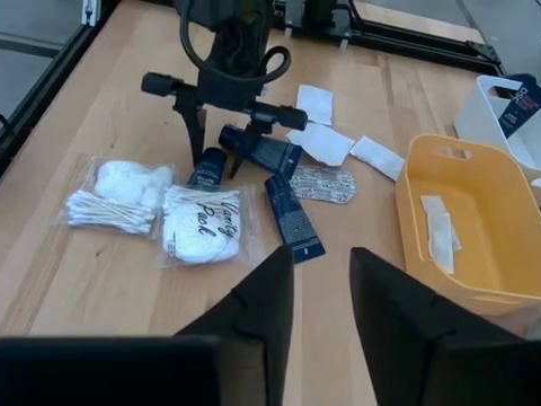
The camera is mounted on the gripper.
1. Which of the dark blue shave butter tube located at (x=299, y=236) or the yellow tray located at (x=510, y=276) would leave more free room in a box after being packed?
The dark blue shave butter tube.
2. If someone assumed the yellow tray located at (x=510, y=276) was exactly as large as the dark blue shave butter tube, would they overestimate or underestimate the size of the yellow tray located at (x=510, y=276)?
Underestimate.
